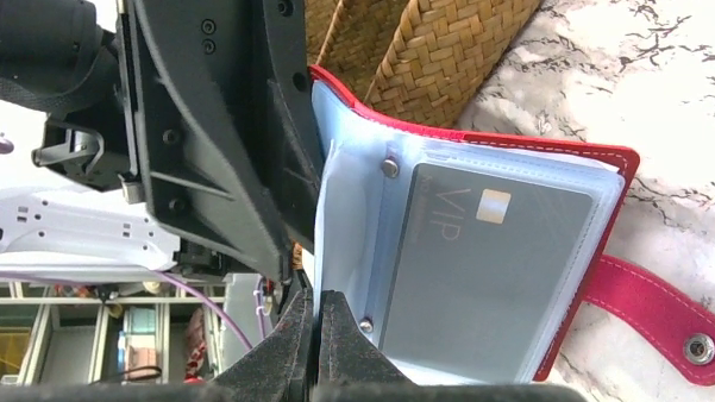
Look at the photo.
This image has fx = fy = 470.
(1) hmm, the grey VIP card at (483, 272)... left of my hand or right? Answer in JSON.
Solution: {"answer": "right"}
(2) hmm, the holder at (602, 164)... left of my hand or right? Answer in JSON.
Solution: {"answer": "right"}
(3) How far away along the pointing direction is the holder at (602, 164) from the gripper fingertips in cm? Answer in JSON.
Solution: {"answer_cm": 2.2}
